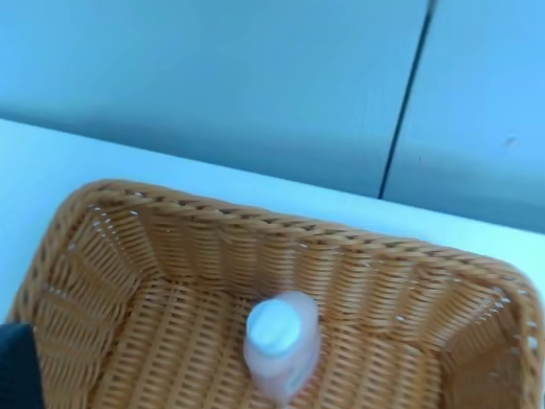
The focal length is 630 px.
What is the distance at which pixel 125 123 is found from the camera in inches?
20.25

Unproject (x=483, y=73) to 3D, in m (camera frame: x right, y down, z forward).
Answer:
(0.121, -0.075, 0.362)

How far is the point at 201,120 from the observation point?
0.48m

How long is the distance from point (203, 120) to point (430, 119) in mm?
170

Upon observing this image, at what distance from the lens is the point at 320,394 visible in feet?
1.37

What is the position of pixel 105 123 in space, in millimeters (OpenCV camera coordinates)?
(-137, -66, 522)

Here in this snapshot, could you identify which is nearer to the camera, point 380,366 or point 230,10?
point 230,10

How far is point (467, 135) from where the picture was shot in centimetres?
42.2

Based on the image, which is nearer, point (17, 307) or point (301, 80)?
point (17, 307)

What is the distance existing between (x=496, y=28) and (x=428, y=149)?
5.17 inches

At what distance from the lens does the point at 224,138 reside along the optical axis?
49.9 cm

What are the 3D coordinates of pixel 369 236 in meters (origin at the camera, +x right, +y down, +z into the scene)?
(0.058, 0.019, 0.371)

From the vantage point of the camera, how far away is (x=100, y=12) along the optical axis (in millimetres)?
387

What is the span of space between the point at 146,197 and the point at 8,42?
6.38 inches

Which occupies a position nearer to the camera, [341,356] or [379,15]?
[379,15]

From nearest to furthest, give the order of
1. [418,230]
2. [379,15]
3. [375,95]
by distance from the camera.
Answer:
[379,15]
[375,95]
[418,230]

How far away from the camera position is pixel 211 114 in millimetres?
470

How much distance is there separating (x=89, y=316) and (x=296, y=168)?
20.4cm

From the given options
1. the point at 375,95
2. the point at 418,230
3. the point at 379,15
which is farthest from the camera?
the point at 418,230

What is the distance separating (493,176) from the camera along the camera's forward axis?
1.518ft

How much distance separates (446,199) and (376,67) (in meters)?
0.17

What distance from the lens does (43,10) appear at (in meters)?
0.40

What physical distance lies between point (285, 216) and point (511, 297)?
0.14 meters
